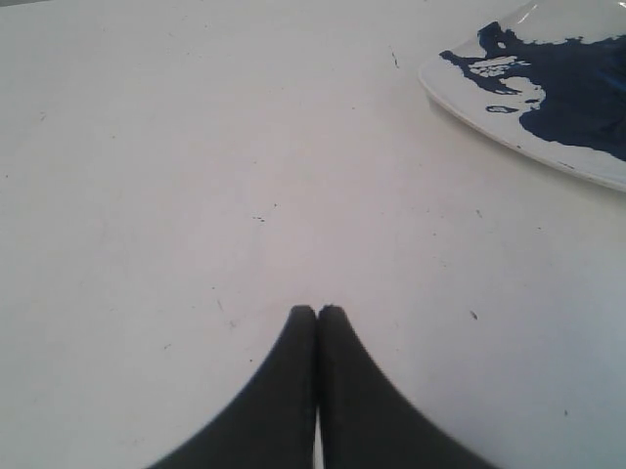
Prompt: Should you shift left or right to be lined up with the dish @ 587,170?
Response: right

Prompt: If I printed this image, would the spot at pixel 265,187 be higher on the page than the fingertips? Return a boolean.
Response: True

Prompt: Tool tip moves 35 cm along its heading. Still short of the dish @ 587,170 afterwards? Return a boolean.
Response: False

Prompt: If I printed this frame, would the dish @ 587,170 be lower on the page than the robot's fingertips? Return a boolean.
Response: False

